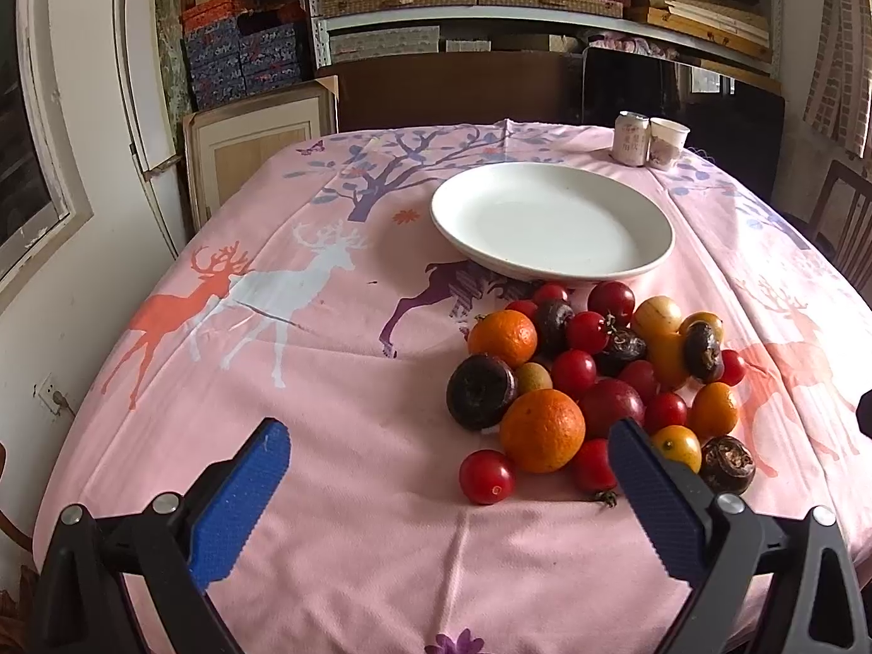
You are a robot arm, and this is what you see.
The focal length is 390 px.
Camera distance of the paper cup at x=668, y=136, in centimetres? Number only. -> 53.3
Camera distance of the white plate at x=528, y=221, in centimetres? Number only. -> 41.4
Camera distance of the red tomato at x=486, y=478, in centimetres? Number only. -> 18.2
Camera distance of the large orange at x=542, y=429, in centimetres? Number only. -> 18.5
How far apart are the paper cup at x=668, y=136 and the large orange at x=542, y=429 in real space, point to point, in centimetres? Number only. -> 60.0
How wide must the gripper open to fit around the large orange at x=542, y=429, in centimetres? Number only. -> 4.4
